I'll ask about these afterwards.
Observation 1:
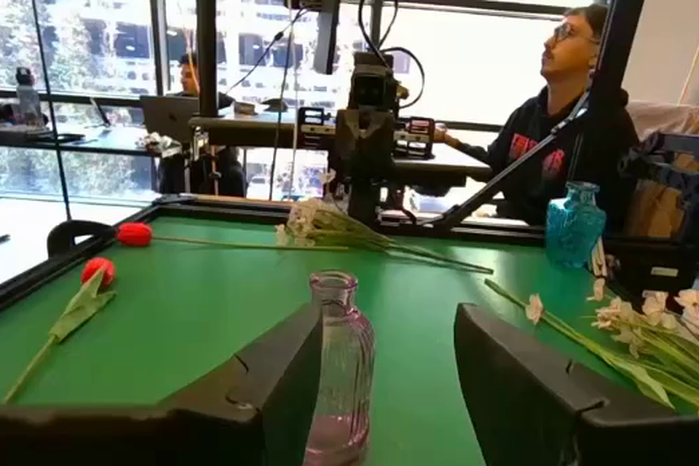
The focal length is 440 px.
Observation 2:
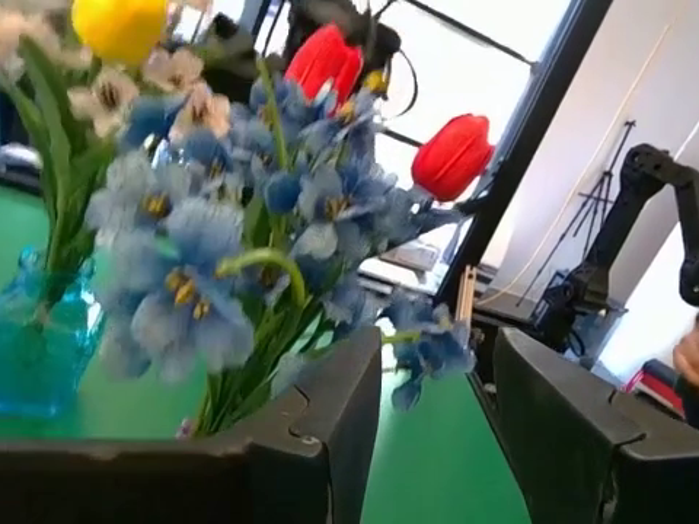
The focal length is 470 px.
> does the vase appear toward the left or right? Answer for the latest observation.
Left
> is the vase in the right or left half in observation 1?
Right
